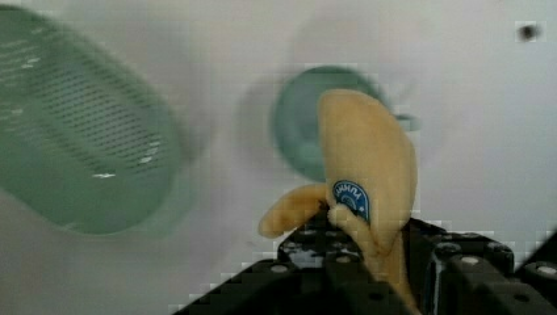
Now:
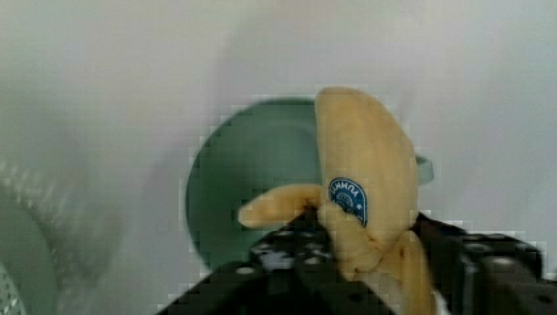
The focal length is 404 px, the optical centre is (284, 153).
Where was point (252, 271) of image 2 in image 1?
on the gripper
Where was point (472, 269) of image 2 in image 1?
on the gripper
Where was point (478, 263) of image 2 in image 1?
on the gripper
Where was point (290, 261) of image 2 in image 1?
on the gripper
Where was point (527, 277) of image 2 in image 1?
on the gripper
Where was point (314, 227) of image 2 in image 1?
on the gripper
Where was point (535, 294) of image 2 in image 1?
on the gripper
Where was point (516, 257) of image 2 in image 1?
on the gripper
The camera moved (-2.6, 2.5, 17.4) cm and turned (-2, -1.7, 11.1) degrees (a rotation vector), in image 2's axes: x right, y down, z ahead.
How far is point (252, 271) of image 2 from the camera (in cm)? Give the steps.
Match in image 1: it moves with the camera, so can't triangulate
Estimated depth: about 10.6 cm
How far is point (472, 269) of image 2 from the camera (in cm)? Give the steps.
Match in image 1: it moves with the camera, so can't triangulate
Estimated depth: about 12.1 cm
